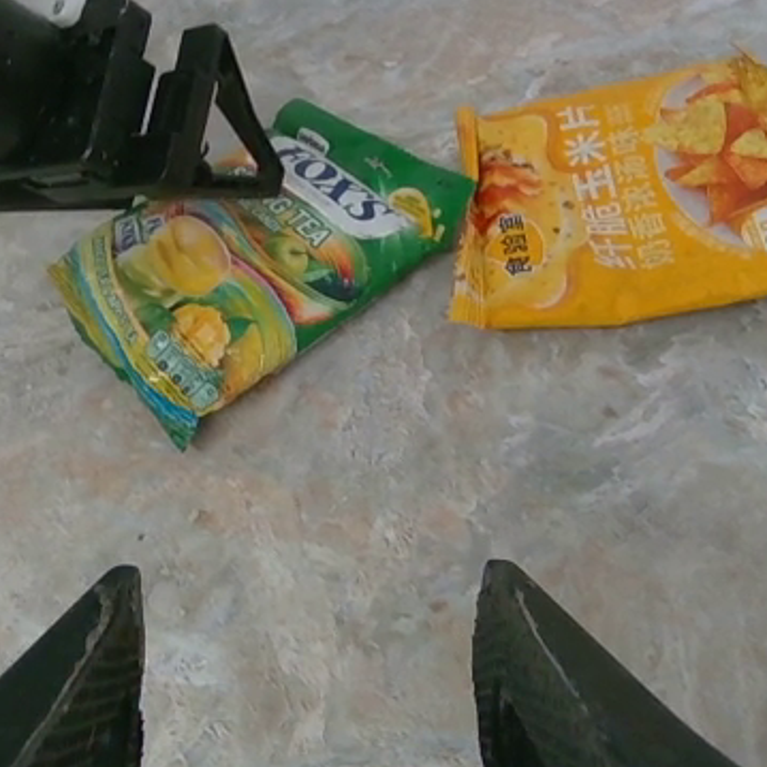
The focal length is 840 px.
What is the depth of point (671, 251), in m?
0.32
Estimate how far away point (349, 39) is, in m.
0.50
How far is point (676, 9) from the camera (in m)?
0.44
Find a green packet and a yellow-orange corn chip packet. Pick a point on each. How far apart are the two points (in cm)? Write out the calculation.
Green packet: at (197, 293), depth: about 34.6 cm
Yellow-orange corn chip packet: at (682, 191), depth: about 32.8 cm
Gap in the image plane: about 19.7 cm
Depth gap = 34.6 - 32.8 = 1.8 cm
Total distance = sqrt(gap in the image plane^2 + depth gap^2) = sqrt(19.7^2 + 1.8^2) = 19.8 cm
